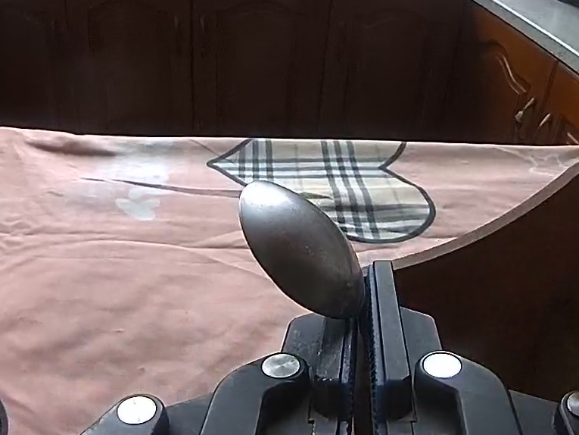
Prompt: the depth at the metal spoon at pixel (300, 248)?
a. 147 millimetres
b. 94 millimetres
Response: b

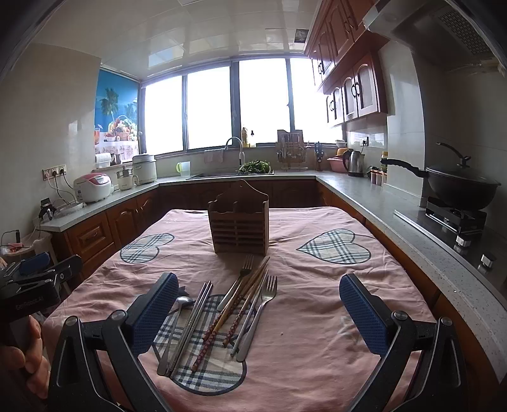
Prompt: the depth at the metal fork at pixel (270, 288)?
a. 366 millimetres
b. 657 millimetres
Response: a

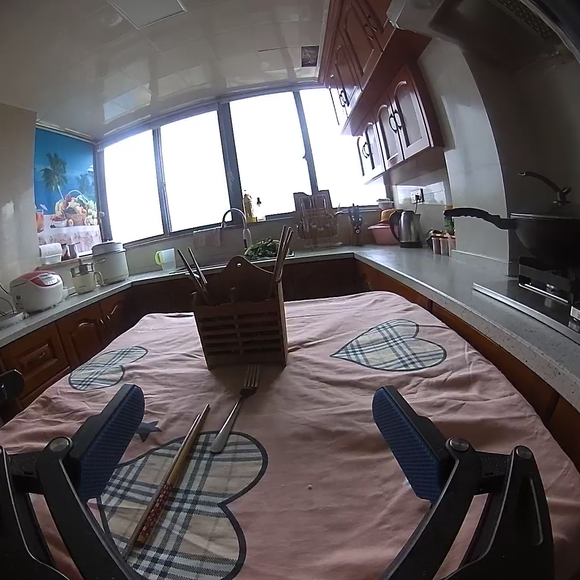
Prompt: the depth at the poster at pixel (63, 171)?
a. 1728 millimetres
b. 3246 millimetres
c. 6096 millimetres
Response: a

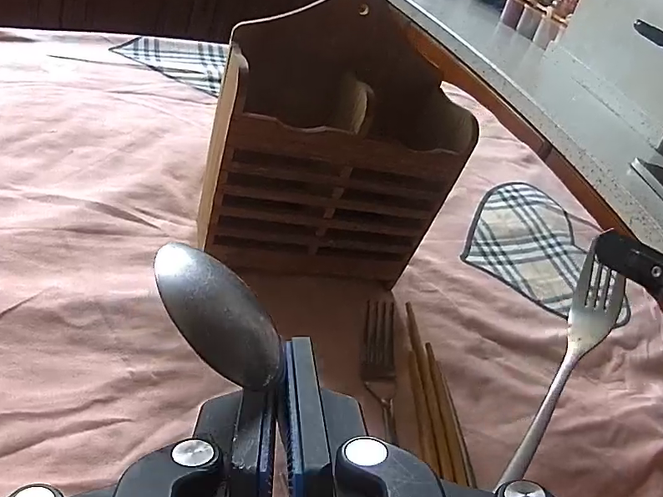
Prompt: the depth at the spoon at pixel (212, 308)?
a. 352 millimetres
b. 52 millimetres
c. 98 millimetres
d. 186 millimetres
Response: c

